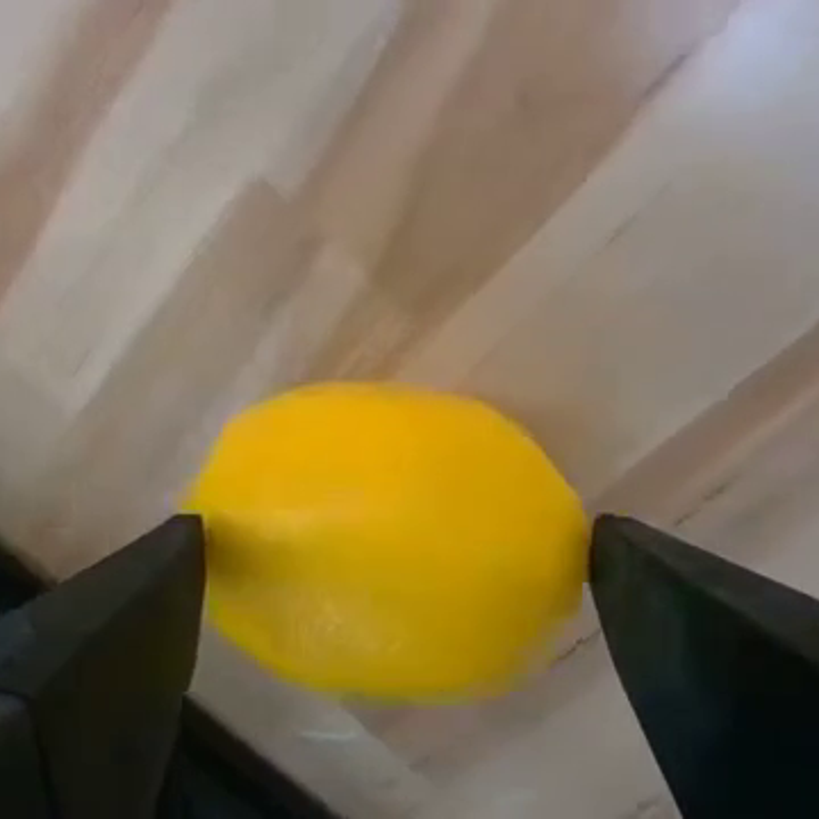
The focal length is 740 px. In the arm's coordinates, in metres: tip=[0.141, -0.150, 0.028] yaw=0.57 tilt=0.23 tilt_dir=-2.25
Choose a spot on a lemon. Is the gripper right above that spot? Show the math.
Lemon: at (390, 540)
Going straight down, the gripper lands at: (401, 544)
Gap right in the picture ~ 0.000 m
Gap up in the picture ~ 0.004 m
Picture right, in the arm's axes = (cos(yaw), sin(yaw)) = (cos(0.57), sin(0.57)) = (0.842, 0.540)
Picture up, in the arm's axes = (-sin(yaw), cos(yaw)) = (-0.540, 0.842)
Move = gap right * picture right + gap up * picture up = 0.000 * (0.842, 0.540) + 0.004 * (-0.540, 0.842) = (-0.002, 0.003) m
Target = tip + move = (0.141, -0.150) + (-0.002, 0.003) = (0.139, -0.147) m
Length of the move = sqrt((-0.002)**2 + 0.003**2) = 0.004 m
Lined up (within 0.02 m)? 0.004 < 0.02, so yes
